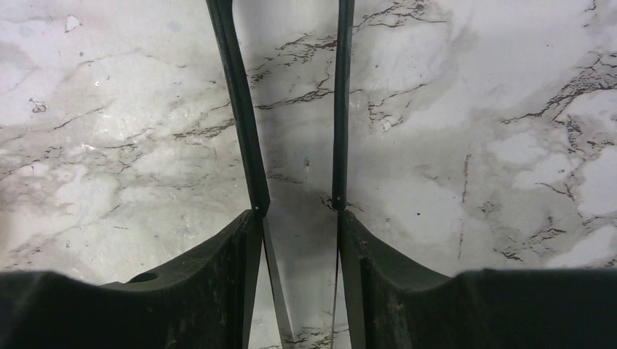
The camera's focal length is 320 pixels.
Q1. How much distance separates the camera from pixel (510,259)? No need to be exact.
A1. 16 centimeters

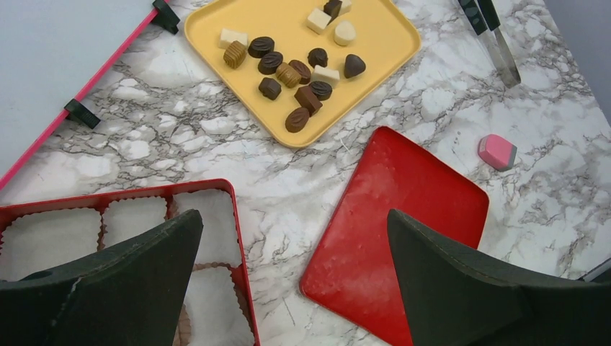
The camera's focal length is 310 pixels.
Q2. How much distance separates the camera from pixel (563,183)? No need to be exact.
A2. 52 centimeters

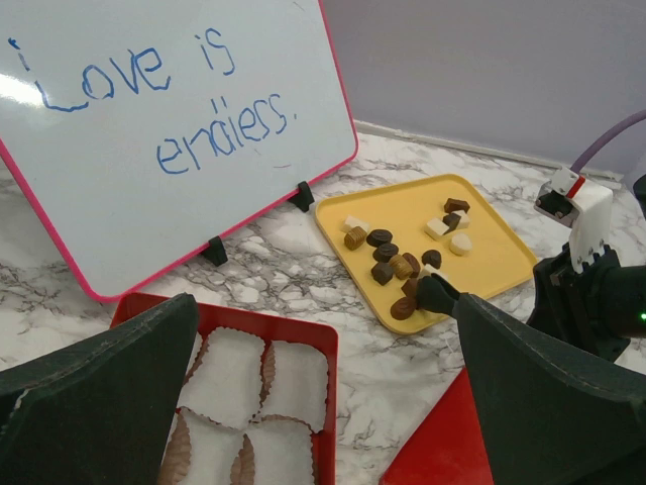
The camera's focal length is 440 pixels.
Q3. How much distance separates the camera from pixel (362,158)? No need to be exact.
A3. 71 centimeters

